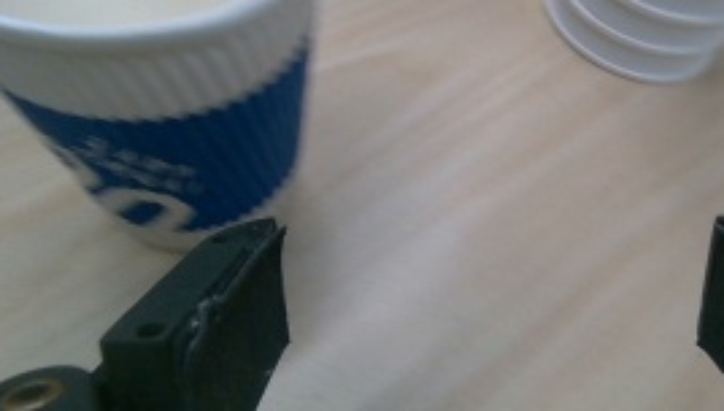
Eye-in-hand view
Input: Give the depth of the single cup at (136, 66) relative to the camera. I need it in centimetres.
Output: About 10.6 cm.
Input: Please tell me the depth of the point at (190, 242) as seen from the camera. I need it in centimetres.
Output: The depth is 16.8 cm.
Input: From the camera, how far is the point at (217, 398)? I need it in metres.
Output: Somewhere near 0.078 m.
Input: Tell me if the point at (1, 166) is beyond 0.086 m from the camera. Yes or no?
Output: yes
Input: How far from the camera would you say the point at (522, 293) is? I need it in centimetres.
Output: Somewhere near 17.7 cm.
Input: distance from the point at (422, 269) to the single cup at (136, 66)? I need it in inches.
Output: Looks like 4.1 in.
